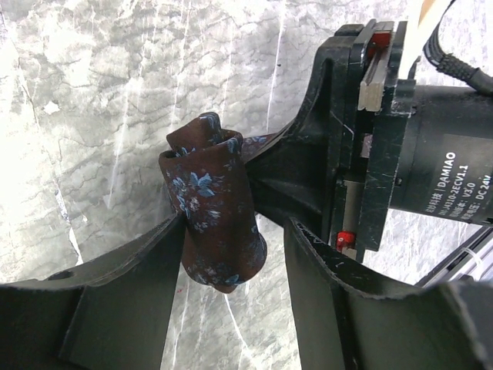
the fabric seen at column 202, row 167 left-right relation to gripper = left
forward gap from the gripper tips along the approach axis to the fabric seen at column 202, row 167 (inches) = 0.3
the label seen at column 459, row 194 horizontal offset from tool tip (inches) = right 3.4
